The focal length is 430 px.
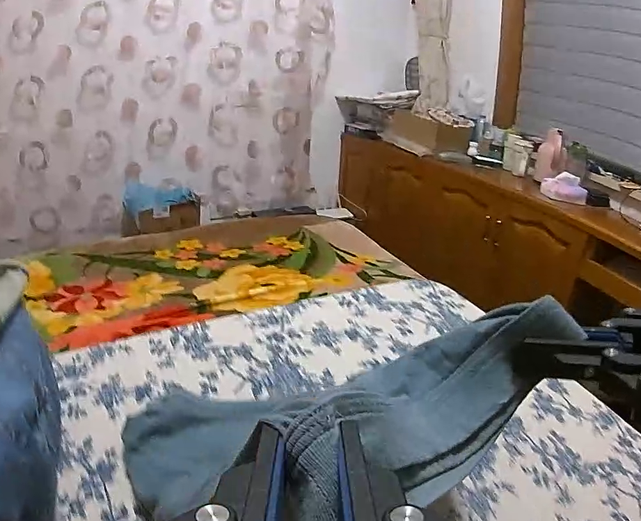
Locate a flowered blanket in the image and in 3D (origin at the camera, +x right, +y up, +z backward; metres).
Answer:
(211,281), at (-0.289, -0.050, -1.115)

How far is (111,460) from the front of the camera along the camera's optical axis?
0.875ft

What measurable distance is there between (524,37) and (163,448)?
216.5 centimetres

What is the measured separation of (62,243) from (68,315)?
1081 millimetres

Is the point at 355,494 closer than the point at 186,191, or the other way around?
the point at 355,494

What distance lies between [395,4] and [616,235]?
1.762 m

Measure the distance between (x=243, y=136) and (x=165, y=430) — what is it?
199.6 centimetres

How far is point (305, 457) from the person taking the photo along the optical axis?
109 millimetres

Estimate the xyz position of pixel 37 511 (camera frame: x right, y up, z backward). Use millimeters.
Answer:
(-174, -145, -186)

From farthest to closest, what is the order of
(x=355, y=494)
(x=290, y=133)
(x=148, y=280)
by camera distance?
(x=290, y=133)
(x=148, y=280)
(x=355, y=494)

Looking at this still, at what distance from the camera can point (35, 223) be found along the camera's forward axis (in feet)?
5.522

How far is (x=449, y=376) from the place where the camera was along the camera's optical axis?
0.620 ft

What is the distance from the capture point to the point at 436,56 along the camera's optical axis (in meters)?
1.972

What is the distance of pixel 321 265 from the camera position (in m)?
1.243

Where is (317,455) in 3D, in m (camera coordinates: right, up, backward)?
(-0.001, -0.053, -0.109)

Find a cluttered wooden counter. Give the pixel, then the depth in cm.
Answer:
[531,197], 134.0 cm

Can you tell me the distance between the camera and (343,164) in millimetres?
2329

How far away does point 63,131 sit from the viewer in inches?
63.65

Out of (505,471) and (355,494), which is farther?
(505,471)
